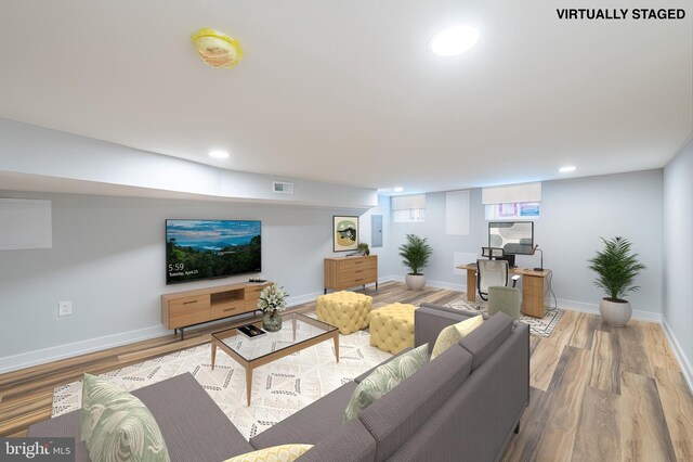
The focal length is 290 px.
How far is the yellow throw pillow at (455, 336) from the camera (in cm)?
189.7
